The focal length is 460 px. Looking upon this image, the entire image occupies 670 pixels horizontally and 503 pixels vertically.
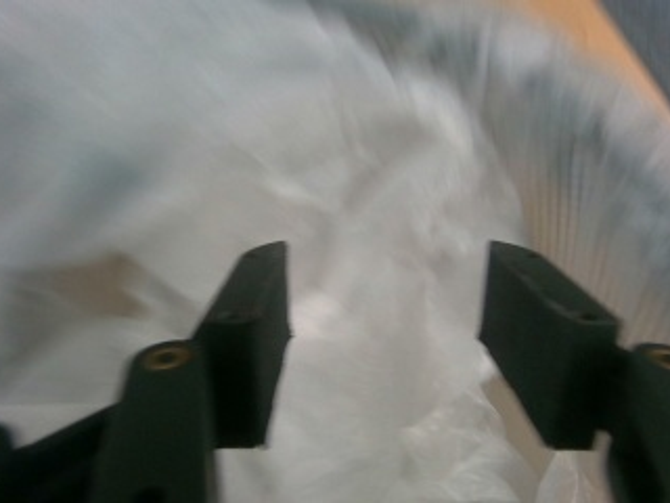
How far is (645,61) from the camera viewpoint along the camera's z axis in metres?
1.313

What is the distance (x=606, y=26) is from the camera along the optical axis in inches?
18.32

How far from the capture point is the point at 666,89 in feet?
4.203

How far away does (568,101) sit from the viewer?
432 mm
